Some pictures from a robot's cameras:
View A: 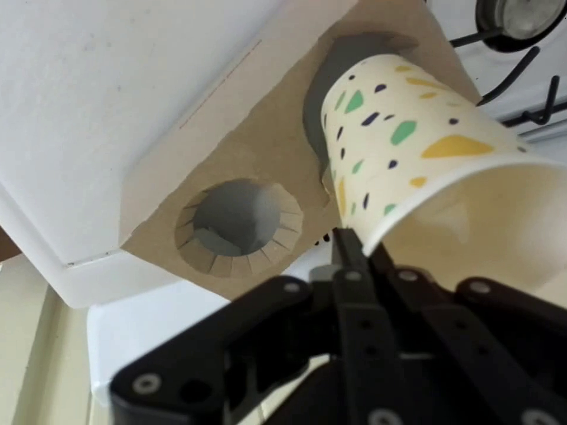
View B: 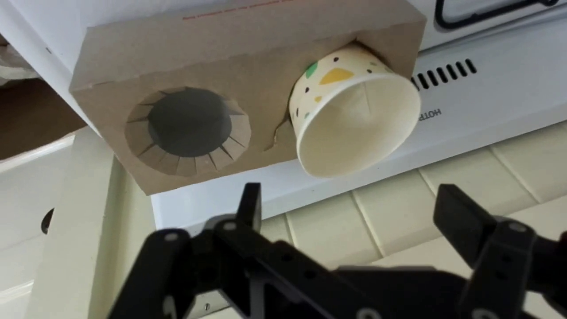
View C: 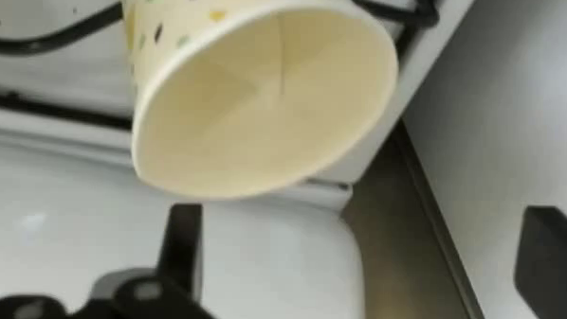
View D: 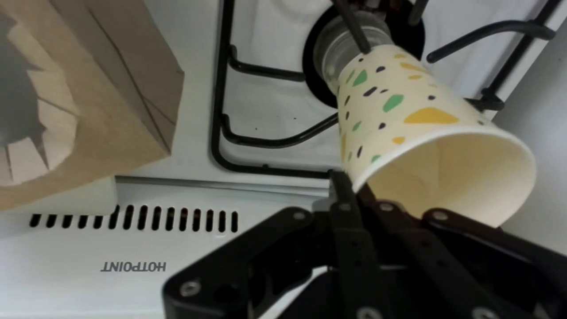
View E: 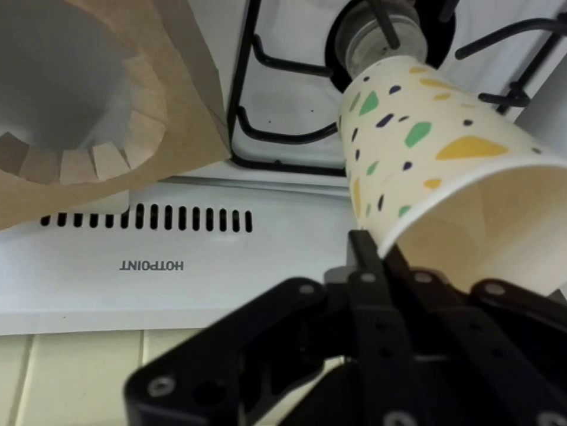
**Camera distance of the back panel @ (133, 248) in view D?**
The camera is 0.252 meters from the back panel @ (133, 248) in view D.

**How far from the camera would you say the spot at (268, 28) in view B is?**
I'd estimate 0.209 meters.

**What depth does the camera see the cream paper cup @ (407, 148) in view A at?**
0.158 meters from the camera.

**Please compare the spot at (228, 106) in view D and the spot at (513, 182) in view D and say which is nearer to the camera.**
The spot at (513, 182) in view D is closest.

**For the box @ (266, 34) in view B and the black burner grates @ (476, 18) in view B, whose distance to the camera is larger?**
My answer is the black burner grates.

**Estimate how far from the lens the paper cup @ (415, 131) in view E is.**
0.169 meters from the camera.

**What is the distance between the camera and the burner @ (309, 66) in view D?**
About 0.259 meters.

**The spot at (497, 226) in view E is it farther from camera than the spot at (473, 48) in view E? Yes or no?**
No

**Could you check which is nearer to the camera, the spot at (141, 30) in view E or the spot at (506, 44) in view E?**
The spot at (141, 30) in view E is nearer the lens.

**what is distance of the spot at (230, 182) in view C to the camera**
Roughly 0.224 meters from the viewpoint.

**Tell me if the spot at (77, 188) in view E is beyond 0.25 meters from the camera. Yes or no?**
No

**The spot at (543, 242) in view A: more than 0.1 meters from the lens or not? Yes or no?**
Yes

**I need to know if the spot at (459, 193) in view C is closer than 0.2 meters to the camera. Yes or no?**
No

